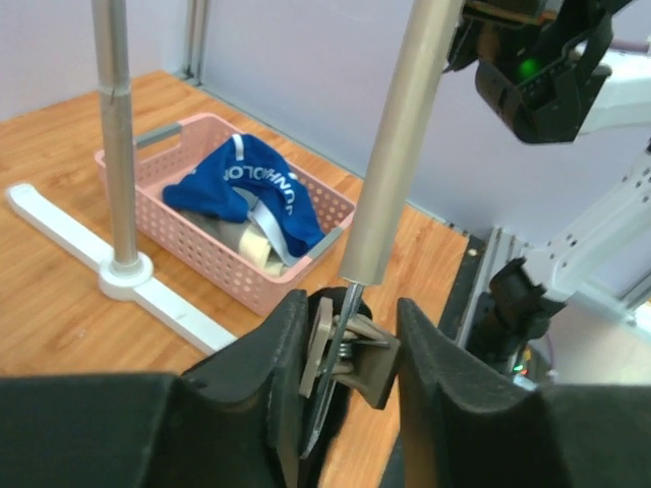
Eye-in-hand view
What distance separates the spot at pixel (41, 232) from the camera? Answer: around 55.7 cm
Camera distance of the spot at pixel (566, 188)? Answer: around 76.2 cm
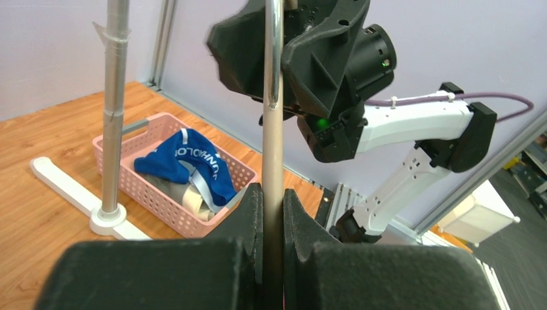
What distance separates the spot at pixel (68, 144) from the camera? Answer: around 60.3 cm
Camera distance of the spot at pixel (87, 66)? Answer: around 69.8 cm
